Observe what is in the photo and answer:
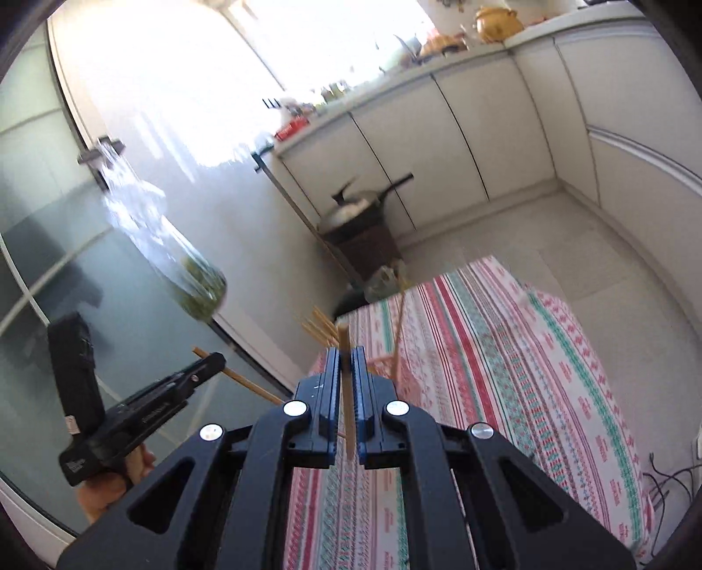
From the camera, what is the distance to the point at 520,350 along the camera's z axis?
37.4 cm

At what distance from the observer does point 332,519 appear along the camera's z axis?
1.022 feet

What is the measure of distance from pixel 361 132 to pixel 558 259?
0.948m

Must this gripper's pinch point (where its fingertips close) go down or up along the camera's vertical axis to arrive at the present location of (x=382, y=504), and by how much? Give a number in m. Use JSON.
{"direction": "down", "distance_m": 0.280}

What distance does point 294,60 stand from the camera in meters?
1.314

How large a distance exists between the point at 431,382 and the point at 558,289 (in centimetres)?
60.0

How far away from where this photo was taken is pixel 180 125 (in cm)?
65.8

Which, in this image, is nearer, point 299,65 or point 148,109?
point 148,109

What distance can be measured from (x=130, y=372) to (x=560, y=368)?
69.0 cm

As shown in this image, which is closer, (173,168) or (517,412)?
(517,412)

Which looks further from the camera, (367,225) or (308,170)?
(308,170)

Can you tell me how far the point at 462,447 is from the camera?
2.50 inches

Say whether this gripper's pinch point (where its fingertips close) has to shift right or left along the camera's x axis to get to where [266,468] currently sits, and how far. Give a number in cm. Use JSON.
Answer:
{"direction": "left", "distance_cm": 2.0}

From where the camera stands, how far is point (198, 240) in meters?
0.658

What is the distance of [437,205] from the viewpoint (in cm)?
119.3

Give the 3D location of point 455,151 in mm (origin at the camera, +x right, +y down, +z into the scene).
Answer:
(475, -608, 1004)

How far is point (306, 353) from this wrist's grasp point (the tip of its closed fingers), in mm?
831

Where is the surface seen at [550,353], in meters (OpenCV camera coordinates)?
(0.325, 0.102, 0.333)

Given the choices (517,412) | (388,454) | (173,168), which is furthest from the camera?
(173,168)

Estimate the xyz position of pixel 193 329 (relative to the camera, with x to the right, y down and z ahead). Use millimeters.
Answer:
(-311, 82, 484)

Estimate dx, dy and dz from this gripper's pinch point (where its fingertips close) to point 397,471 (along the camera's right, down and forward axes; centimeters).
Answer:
(7.7, 24.0, 20.9)

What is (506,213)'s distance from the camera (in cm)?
111.7

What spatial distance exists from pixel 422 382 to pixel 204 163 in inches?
35.29

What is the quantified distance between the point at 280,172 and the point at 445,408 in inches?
45.30

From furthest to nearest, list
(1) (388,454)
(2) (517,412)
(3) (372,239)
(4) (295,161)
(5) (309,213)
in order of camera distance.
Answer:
(5) (309,213) > (4) (295,161) > (3) (372,239) > (2) (517,412) > (1) (388,454)

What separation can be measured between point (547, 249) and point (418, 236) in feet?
2.160

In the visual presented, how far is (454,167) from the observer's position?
1.053 m
